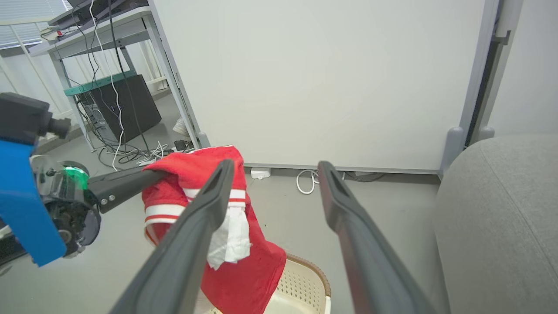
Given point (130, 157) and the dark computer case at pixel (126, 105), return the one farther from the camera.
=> the dark computer case at pixel (126, 105)
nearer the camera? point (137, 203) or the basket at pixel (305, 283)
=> the basket at pixel (305, 283)
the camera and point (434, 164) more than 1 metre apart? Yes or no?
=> no
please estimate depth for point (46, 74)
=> 1.98 metres
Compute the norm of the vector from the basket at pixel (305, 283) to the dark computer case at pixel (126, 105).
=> 1.99 metres
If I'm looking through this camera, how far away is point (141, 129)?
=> 1.96 metres
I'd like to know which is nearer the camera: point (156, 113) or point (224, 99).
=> point (224, 99)
